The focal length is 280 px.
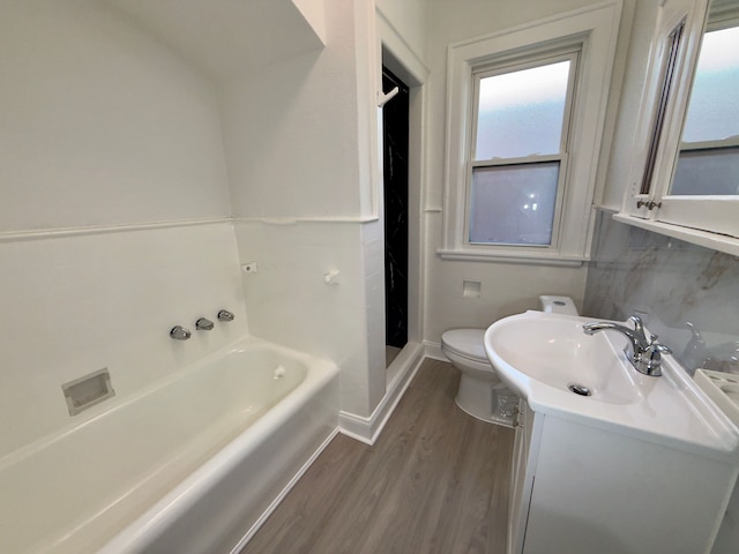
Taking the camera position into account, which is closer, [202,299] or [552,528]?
[552,528]

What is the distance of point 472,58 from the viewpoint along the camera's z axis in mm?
1715

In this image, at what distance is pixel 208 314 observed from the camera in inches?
63.7

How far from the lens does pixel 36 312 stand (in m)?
1.03

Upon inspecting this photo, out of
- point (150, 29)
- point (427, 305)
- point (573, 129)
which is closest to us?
point (150, 29)

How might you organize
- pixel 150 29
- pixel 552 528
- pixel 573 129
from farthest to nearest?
pixel 573 129 > pixel 150 29 > pixel 552 528

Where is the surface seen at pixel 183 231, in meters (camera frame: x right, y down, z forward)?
(-0.97, -0.24, 1.46)

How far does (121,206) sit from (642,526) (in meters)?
2.03

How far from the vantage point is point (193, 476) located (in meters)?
0.91

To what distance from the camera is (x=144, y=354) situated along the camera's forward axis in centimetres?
135

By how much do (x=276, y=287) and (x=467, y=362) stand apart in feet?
3.87

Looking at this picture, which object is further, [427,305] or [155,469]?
[427,305]

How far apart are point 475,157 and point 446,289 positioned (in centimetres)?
94

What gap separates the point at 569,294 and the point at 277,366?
1860 millimetres

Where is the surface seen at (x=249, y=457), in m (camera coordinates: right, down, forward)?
(-0.45, 0.67, 1.05)

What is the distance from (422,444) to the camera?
1515mm

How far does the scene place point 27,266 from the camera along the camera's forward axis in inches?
39.4

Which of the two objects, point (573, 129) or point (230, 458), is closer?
point (230, 458)

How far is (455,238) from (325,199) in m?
1.07

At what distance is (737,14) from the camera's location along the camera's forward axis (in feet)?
2.05

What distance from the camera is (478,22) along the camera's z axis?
168 cm

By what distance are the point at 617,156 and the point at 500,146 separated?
63 centimetres

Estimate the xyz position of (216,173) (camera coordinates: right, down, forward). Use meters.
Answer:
(-0.87, -0.59, 1.59)
